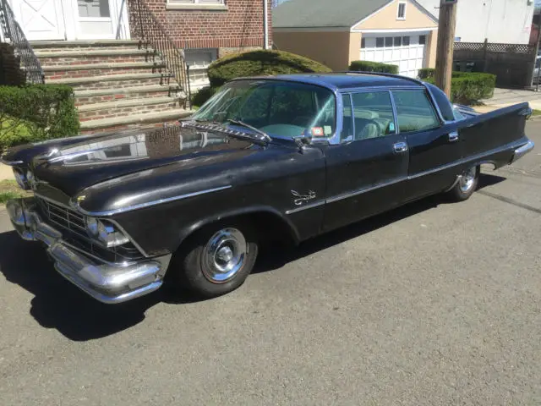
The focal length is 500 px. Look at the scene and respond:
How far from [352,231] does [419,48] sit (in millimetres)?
19889

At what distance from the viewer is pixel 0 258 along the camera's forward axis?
4.58m

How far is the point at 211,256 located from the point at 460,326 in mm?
1829

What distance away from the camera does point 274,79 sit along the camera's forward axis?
478 cm

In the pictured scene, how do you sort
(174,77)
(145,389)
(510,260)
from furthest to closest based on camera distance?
(174,77), (510,260), (145,389)

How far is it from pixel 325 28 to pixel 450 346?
60.9 ft

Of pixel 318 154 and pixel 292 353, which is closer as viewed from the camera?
pixel 292 353

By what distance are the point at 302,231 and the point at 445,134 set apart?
2.21 m

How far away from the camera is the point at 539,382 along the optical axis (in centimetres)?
294

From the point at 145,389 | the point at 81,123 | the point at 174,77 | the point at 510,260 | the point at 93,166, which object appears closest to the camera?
the point at 145,389

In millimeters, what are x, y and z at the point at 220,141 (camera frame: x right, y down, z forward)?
(-422, -514, 4234)

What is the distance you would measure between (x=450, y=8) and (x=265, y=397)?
8527 mm

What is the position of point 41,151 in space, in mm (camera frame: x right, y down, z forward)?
(-1871, -419, 4129)

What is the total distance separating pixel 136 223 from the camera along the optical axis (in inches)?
124

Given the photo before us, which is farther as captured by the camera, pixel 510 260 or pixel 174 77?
pixel 174 77

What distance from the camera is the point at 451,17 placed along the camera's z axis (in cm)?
928

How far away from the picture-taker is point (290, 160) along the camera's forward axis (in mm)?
3947

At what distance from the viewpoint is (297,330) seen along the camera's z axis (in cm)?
346

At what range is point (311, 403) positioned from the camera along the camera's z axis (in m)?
2.76

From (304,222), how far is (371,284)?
29.3 inches

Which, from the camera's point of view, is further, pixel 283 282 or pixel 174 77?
pixel 174 77

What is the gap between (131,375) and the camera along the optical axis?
9.81 ft

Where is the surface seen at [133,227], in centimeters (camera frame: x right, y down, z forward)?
(-85, 15, 315)
